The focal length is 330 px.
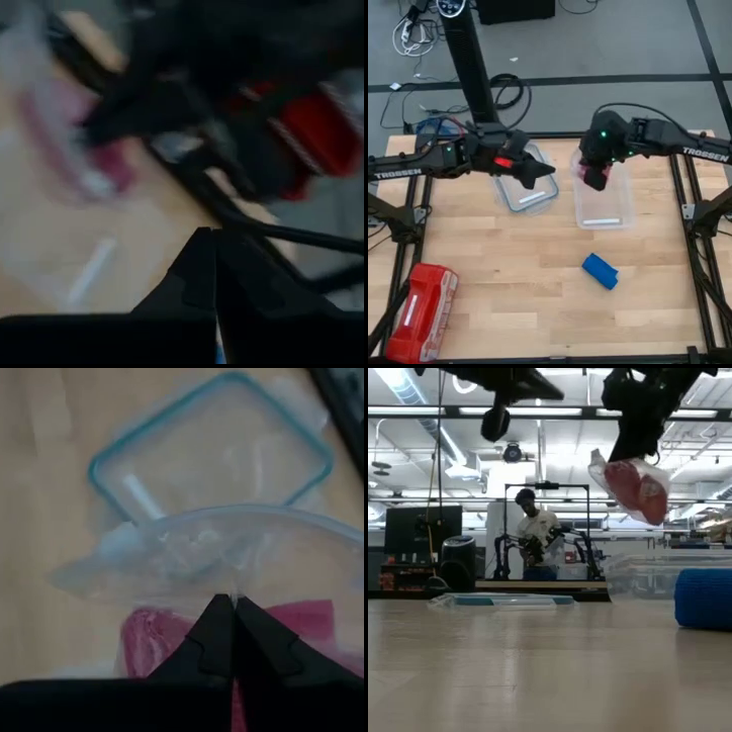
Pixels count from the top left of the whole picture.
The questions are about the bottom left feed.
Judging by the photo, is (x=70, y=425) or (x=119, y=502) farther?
(x=70, y=425)

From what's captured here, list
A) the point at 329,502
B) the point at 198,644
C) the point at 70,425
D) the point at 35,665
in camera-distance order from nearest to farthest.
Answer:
the point at 198,644, the point at 35,665, the point at 329,502, the point at 70,425

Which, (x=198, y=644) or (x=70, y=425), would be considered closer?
(x=198, y=644)

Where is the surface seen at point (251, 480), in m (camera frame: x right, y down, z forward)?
(0.077, -0.077, 0.360)

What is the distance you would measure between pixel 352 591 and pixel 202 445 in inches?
8.88

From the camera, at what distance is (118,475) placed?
0.367m

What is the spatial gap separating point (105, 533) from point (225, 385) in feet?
0.770

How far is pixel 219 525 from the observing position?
0.344 metres

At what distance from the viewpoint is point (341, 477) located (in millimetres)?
363

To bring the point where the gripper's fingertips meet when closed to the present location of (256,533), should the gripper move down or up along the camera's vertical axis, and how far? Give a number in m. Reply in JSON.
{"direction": "up", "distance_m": 0.036}

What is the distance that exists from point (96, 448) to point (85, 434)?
0.023m

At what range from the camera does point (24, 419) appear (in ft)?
1.300

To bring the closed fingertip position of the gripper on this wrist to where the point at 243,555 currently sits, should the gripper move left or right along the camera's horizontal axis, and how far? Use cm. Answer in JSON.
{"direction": "right", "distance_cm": 4.6}

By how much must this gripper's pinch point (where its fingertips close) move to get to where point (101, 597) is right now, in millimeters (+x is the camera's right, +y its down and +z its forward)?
(-95, 27, 219)

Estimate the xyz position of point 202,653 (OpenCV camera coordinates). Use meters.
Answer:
(0.004, 0.021, 0.065)

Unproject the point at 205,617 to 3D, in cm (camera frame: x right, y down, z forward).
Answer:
(0.6, 1.8, 8.5)

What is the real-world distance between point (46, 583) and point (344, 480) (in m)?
0.338

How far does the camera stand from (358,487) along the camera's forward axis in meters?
0.359

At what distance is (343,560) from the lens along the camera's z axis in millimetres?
330

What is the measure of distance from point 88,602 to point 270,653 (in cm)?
28.4

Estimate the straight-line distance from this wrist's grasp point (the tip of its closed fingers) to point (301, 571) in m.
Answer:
0.244

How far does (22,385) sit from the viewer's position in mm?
412

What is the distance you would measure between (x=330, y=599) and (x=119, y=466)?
0.264m

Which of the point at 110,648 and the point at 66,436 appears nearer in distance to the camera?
the point at 110,648

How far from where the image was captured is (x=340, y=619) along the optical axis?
0.310 metres

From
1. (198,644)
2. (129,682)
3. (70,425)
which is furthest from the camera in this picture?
(70,425)

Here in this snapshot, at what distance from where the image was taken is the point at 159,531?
34.4cm
